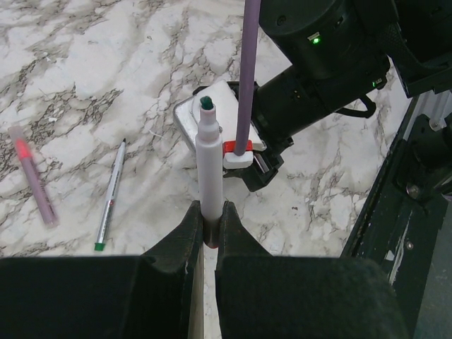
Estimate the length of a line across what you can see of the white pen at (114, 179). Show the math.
Physical size ~ 13.2 cm
Endpoints: (98, 250), (124, 139)
Apparent size = sqrt((124 - 98)**2 + (250 - 139)**2) = 114 px
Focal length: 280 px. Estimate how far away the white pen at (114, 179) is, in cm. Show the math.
Depth = focal length * physical size / apparent size = 280 * 13.2 / 114 = 32.4 cm
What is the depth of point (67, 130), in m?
0.326
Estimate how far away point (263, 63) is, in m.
0.466
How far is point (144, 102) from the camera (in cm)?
37.1
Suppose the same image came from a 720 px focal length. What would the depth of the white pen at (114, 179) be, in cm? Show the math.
Depth = focal length * physical size / apparent size = 720 * 13.2 / 114 = 83.4 cm
